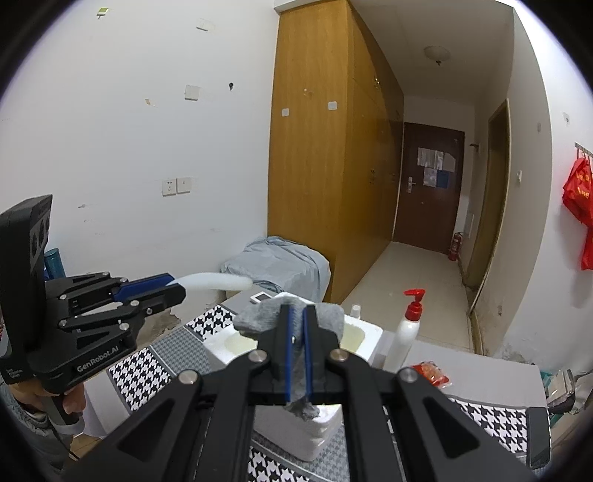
Let me know the depth of pixel (381,209). [m]
2.474 m
Under 1 m from the camera, pixel (411,266)? Yes or no?
no
Is it the case that pixel (121,237) is closer to the camera than pixel (241,69)? Yes or no?
yes
Distance between pixel (241,69) and pixel (411,266) please
[m]
2.798 m
What is the distance between the camera and pixel (142,171) (m)?
0.840 m
